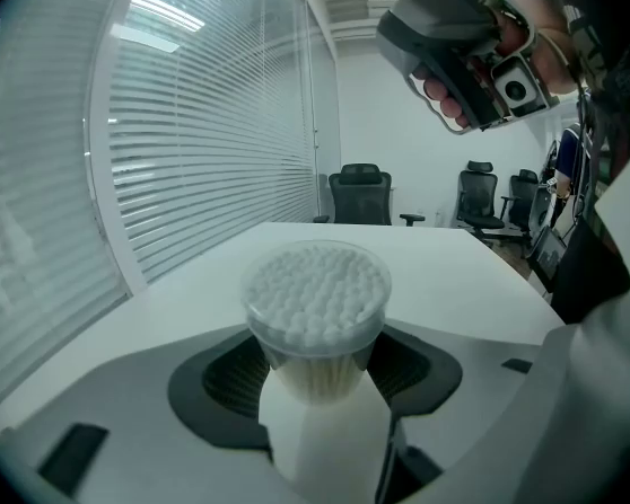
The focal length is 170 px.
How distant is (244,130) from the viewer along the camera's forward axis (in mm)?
428

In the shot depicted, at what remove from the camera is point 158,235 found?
260 millimetres

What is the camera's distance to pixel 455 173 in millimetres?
1705

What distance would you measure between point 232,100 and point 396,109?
2.116 metres

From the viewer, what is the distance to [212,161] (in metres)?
0.353

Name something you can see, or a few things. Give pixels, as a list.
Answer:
- container (313, 348)
- lid (317, 288)

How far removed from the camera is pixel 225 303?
19.7cm

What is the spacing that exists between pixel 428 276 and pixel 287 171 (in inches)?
27.72

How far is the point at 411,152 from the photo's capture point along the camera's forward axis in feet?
5.634

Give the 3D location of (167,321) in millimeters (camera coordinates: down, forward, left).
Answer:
(89, 163, 179)

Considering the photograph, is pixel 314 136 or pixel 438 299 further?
pixel 314 136

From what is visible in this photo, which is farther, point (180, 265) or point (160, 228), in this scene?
point (180, 265)

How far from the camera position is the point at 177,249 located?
1.000 ft

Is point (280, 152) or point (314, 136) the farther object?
point (314, 136)

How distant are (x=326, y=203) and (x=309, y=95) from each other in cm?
80.3

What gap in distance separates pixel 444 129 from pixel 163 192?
2689mm

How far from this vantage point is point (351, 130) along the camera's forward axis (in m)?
1.704

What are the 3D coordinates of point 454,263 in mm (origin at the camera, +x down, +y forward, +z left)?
(22, 234, -227)
